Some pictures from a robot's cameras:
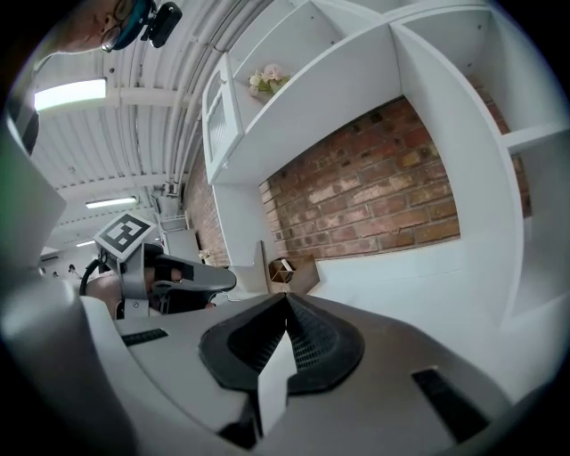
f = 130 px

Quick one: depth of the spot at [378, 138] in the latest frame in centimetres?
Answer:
The depth is 34.8 centimetres.
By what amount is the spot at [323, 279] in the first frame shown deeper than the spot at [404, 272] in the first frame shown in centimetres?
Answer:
The gap is 18.9 centimetres.
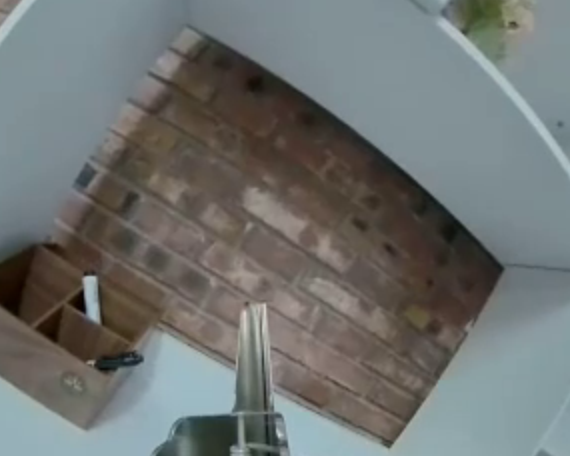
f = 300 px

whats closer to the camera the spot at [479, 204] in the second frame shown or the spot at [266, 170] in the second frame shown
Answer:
The spot at [479, 204] in the second frame shown is closest.
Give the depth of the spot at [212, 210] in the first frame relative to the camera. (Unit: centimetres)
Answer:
I'd estimate 145.9 centimetres.
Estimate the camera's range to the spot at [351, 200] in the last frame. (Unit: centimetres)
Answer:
It's roughly 55.1 centimetres from the lens.
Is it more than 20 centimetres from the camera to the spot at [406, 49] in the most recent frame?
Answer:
Yes.
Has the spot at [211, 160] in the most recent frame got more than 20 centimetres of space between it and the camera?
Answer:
Yes.
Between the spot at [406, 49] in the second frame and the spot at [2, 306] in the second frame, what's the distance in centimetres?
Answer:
I'd say 54.3 centimetres.
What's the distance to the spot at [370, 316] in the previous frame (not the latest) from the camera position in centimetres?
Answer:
That's 6.1 centimetres.
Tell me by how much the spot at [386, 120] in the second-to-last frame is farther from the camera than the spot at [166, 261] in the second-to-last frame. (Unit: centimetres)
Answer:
My estimate is 18.4 centimetres.
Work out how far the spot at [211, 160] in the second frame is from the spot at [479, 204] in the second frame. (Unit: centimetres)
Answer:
43.5 centimetres
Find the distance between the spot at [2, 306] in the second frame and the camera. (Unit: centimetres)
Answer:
It's roughly 28.6 centimetres from the lens.
